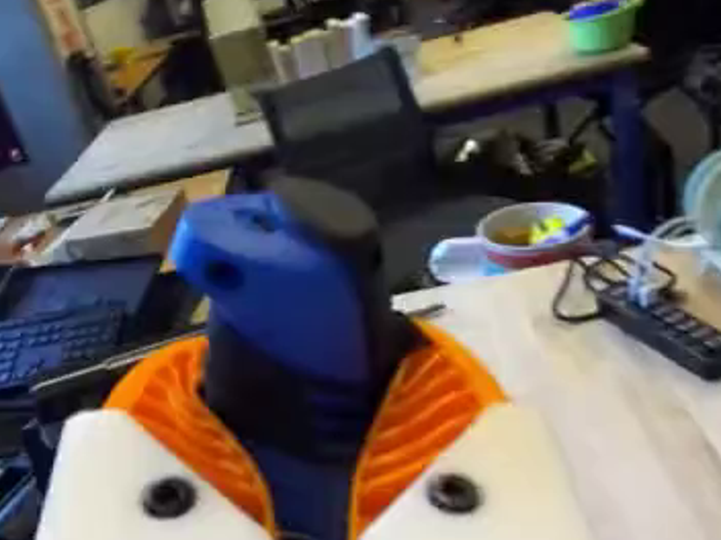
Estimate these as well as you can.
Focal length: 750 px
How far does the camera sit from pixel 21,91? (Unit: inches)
99.3in
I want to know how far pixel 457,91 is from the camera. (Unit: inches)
78.6in
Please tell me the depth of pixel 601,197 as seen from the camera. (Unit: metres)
2.347m
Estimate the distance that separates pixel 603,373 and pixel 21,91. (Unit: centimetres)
239.1cm
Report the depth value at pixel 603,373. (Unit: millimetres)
732mm
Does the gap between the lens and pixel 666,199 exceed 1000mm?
yes
